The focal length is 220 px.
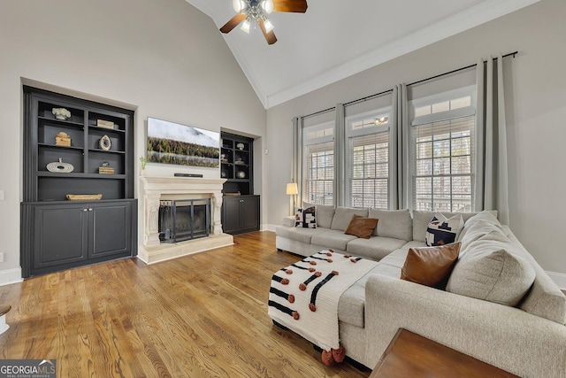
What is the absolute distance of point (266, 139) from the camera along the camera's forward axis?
21.1ft

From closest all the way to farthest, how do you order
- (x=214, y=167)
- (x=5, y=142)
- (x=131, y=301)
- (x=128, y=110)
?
(x=131, y=301)
(x=5, y=142)
(x=128, y=110)
(x=214, y=167)

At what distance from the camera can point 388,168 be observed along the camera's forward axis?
4.19 meters

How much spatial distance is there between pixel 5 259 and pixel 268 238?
414 centimetres

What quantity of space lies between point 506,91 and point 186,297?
5049 millimetres

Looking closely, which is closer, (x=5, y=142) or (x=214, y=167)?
(x=5, y=142)

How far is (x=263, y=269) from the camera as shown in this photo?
132 inches

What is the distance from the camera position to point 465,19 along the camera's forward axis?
3.37 m

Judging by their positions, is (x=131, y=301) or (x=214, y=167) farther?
(x=214, y=167)

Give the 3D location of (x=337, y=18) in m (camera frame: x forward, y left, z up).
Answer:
(4.05, -1.00, 3.15)

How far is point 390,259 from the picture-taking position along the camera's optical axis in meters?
2.47

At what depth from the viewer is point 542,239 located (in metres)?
2.90

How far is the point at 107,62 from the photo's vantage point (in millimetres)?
3732

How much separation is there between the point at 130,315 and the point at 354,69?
5.37 meters

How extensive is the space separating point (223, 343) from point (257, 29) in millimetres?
5732

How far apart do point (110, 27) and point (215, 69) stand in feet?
6.49

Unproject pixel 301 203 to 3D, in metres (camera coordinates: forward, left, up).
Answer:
(5.59, -0.46, -0.36)

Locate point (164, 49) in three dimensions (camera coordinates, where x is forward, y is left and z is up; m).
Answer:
(4.39, 2.38, 2.79)

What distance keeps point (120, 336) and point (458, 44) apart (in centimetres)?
566

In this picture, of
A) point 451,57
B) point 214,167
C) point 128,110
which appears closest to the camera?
point 451,57

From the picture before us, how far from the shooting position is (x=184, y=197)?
14.9 ft

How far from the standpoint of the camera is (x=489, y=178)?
10.1ft
